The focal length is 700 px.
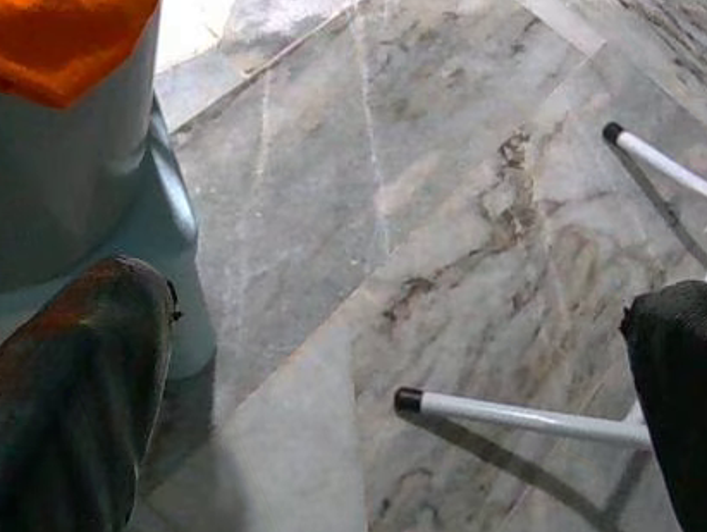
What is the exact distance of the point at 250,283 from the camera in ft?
2.67

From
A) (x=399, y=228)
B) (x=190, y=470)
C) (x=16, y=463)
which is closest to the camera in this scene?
(x=16, y=463)

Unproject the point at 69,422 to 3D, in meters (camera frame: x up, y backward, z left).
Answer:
(-0.015, -0.066, 0.027)

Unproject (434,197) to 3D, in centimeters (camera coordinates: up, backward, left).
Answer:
(9.0, -92.2, -10.6)

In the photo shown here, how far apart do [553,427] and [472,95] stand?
50.2cm

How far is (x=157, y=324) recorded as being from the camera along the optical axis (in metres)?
0.09

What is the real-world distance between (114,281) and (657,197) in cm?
104.7

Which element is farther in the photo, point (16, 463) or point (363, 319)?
point (363, 319)

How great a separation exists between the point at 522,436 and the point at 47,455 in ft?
2.66

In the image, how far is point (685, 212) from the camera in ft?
3.34

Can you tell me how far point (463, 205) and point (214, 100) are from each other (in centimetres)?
35.3

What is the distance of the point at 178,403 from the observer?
0.74 metres

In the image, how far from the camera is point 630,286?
94.3 cm

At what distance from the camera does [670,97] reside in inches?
43.54

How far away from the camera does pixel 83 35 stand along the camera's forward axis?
0.669ft

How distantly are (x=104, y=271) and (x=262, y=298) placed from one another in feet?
2.37

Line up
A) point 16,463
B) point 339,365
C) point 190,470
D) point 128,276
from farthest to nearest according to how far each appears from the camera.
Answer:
point 339,365
point 190,470
point 128,276
point 16,463

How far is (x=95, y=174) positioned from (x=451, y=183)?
0.61 meters

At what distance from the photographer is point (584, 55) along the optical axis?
1.09 m

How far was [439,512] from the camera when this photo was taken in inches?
29.98

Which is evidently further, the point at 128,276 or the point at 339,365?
the point at 339,365

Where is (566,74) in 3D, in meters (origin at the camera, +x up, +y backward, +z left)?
(0.291, -1.070, -0.325)

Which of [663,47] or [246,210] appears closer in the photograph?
[246,210]
